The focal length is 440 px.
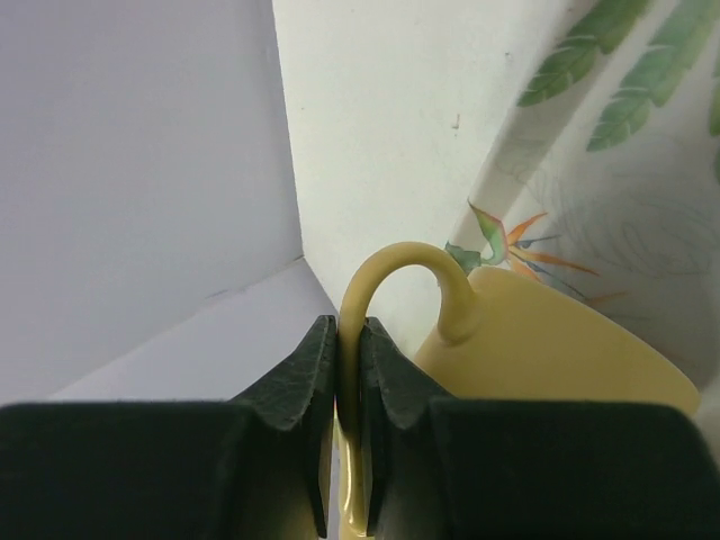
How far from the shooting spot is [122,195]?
0.450 meters

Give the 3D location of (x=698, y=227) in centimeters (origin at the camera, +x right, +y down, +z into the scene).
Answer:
(9.1, -1.1, 11.7)

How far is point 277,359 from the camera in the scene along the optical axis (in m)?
0.767

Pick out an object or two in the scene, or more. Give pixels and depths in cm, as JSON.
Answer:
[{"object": "curved handle", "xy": [388, 264], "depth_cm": 14.0}]

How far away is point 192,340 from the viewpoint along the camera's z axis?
0.768 m

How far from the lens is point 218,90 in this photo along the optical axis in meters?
0.411

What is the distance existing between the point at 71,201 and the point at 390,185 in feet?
1.047

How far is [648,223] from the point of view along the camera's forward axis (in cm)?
13.0

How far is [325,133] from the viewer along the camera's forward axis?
37.2 centimetres

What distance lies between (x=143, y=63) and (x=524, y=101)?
32.3 centimetres

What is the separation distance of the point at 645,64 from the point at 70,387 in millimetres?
865

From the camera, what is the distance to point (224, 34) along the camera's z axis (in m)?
0.365

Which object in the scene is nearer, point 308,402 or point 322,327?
point 308,402

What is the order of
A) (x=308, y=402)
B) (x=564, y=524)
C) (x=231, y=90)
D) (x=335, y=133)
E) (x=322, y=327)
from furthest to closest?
1. (x=231, y=90)
2. (x=335, y=133)
3. (x=322, y=327)
4. (x=308, y=402)
5. (x=564, y=524)

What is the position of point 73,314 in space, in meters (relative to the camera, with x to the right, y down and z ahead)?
(-0.374, 0.061, 0.578)

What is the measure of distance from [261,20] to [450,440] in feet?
1.367

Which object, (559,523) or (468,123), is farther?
(468,123)

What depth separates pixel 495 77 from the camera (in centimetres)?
16.4
